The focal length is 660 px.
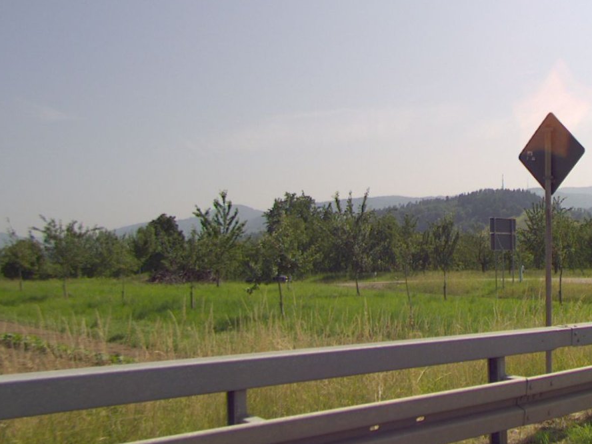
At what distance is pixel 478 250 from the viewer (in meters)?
71.4

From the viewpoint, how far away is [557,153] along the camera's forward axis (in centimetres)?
633

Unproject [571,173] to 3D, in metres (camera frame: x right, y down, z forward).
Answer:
(2.68, -0.46, 6.13)

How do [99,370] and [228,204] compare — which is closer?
[99,370]

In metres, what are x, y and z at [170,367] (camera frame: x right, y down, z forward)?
(-2.64, 3.03, 14.91)

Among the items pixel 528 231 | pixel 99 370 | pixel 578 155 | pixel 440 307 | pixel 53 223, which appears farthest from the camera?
pixel 528 231

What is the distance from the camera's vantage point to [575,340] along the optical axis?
1614 centimetres

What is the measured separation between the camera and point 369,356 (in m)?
15.1

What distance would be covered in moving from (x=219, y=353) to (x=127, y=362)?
8.53ft

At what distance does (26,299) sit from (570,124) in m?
33.9

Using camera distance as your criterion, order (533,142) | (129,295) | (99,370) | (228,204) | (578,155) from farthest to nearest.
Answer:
(228,204), (129,295), (99,370), (533,142), (578,155)

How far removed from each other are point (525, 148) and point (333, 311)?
17532 mm

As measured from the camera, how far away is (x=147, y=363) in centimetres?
1591

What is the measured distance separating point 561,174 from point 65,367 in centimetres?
1265

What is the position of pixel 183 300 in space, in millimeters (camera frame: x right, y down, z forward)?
(-4816, 3343, 30498)

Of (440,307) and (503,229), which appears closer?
(440,307)

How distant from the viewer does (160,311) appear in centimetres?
2686

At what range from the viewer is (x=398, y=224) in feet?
239

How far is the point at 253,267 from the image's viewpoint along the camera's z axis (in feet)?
77.1

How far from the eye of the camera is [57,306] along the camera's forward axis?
102ft

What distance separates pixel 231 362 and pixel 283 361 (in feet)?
4.72

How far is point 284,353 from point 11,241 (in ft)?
97.1

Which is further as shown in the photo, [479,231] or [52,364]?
[479,231]
